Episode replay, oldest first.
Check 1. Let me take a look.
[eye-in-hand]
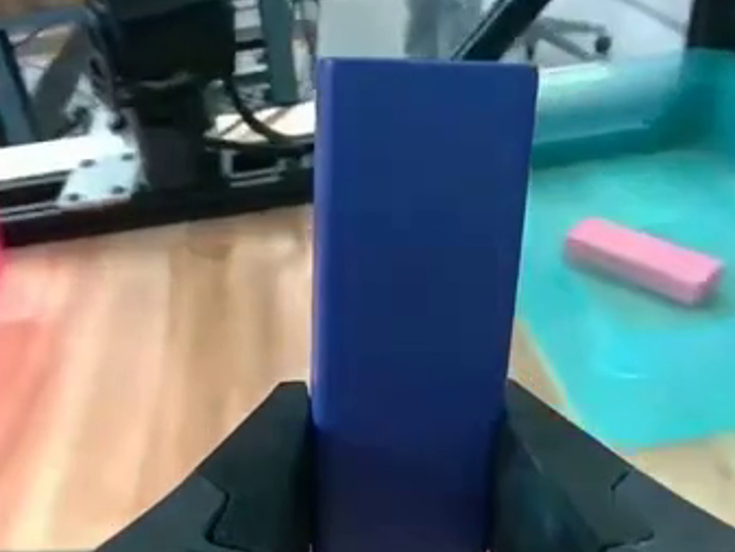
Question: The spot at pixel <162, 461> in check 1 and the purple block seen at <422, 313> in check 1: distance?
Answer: 252 mm

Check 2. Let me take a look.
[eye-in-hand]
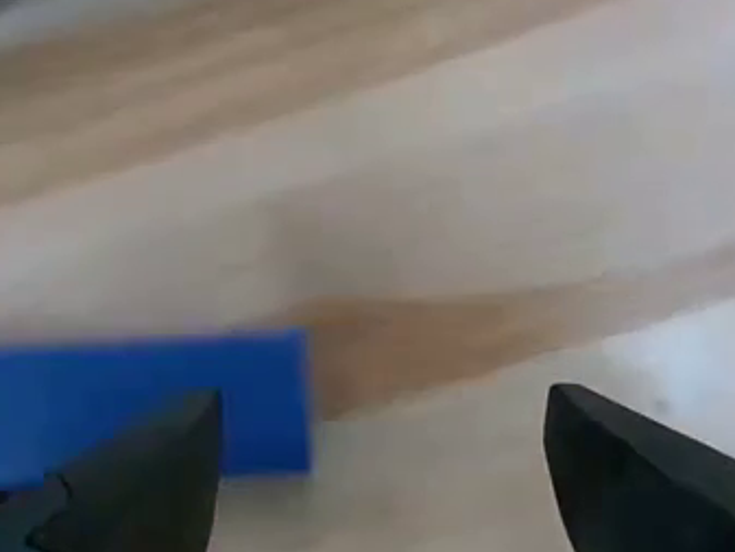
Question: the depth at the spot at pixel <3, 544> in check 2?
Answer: 57 mm

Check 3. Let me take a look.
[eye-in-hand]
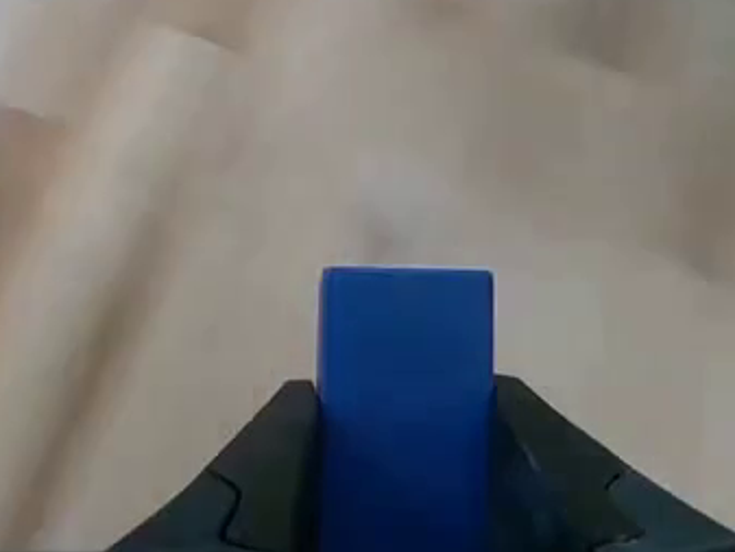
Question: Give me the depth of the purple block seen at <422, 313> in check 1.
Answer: 86 mm

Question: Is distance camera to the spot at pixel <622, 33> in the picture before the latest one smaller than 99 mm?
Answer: no

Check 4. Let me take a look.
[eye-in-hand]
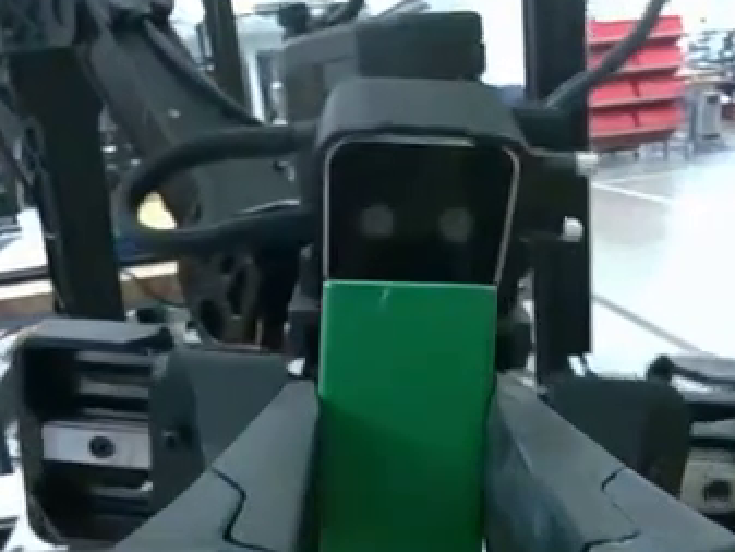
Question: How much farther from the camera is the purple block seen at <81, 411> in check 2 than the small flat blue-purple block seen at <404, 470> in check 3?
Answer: 29 mm

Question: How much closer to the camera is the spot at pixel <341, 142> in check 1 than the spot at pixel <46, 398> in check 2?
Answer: 44 mm

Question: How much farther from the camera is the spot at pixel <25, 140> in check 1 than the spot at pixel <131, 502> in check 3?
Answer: 1361 mm

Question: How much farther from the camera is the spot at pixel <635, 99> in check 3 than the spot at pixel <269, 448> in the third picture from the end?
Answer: 137 mm

